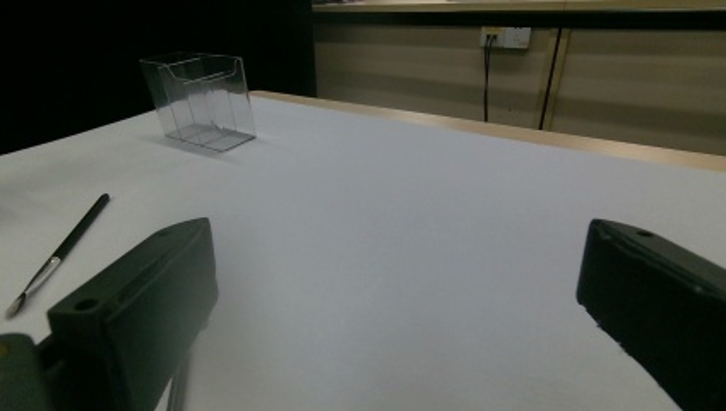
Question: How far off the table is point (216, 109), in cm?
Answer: It's 5.3 cm up.

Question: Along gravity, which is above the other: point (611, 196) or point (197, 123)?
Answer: Point (197, 123) is higher.

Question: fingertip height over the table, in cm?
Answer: The tips are 10.8 cm up.

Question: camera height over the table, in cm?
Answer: It's 17.2 cm up.

